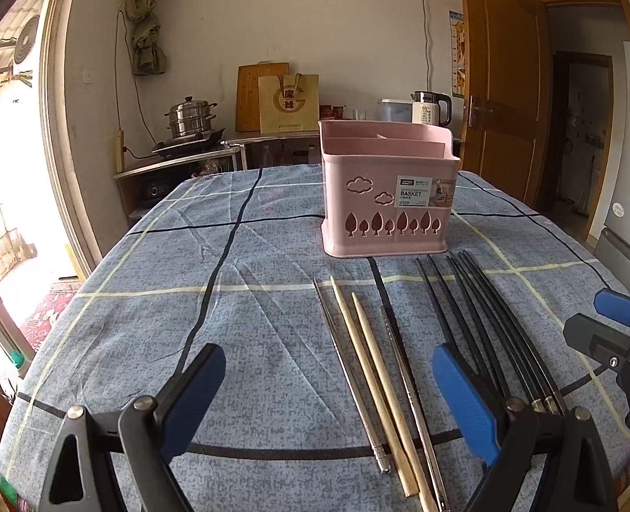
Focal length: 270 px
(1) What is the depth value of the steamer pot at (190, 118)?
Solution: Close to 118.4 cm.
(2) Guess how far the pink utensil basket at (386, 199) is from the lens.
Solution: 26.4 cm or so.
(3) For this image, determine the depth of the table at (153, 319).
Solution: Around 21.7 cm.
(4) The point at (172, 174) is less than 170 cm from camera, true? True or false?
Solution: True
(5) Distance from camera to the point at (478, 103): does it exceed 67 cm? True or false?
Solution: True
